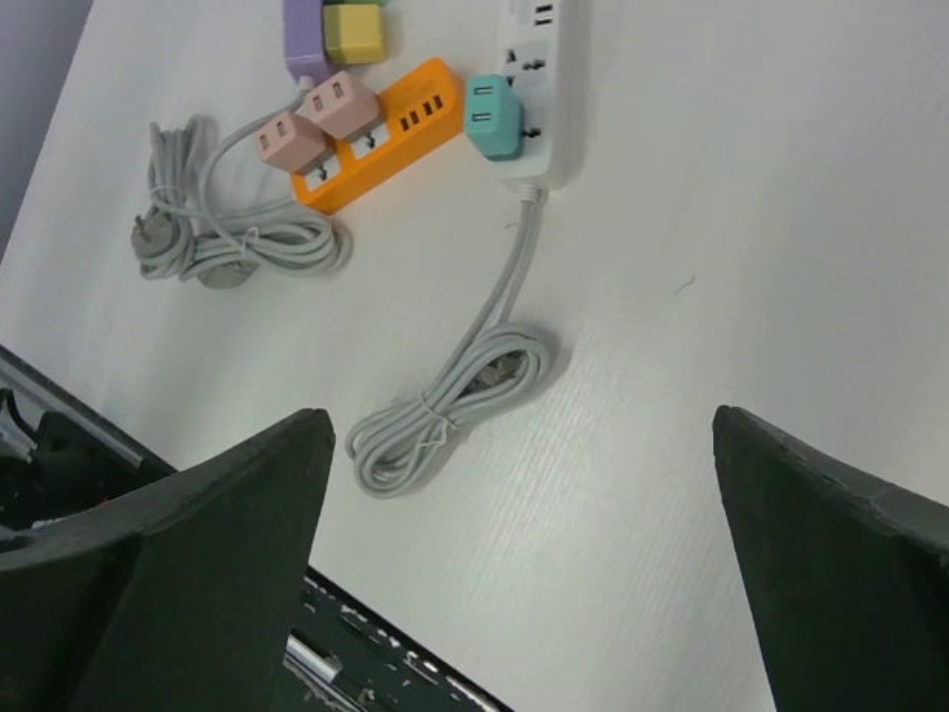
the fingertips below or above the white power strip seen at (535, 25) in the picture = below
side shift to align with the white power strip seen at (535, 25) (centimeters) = 0.8 to the right
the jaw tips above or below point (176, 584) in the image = above
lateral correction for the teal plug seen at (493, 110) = left
